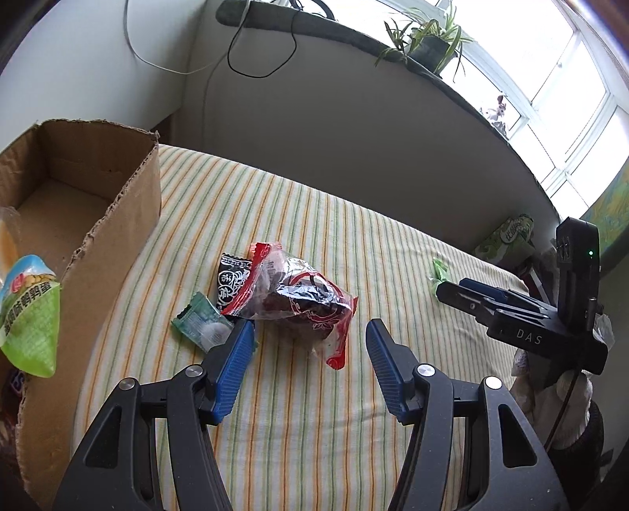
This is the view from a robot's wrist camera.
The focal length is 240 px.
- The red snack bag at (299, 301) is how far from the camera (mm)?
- 122 millimetres
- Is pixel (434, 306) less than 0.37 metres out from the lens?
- Yes
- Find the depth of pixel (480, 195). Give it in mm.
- 621 millimetres
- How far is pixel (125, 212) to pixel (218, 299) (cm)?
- 7.0 centimetres
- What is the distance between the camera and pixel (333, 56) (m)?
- 0.382 metres
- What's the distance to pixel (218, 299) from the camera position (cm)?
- 12.9 centimetres
